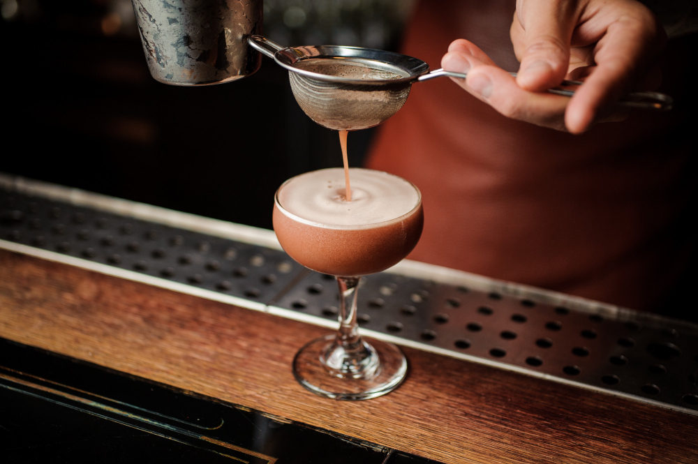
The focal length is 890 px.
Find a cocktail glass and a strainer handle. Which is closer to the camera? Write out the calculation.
Cocktail glass: at (348, 265), depth ≈ 55.7 cm
Strainer handle: at (627, 100), depth ≈ 47.7 cm
Comparison: 47.7 < 55.7
Closer: strainer handle
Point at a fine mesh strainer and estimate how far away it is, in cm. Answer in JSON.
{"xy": [374, 84], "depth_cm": 50.7}
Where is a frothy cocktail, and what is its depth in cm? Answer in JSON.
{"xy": [347, 221], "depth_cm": 55.3}
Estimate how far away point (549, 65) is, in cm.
48.4
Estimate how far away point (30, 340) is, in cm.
59.7
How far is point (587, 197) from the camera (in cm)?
76.4
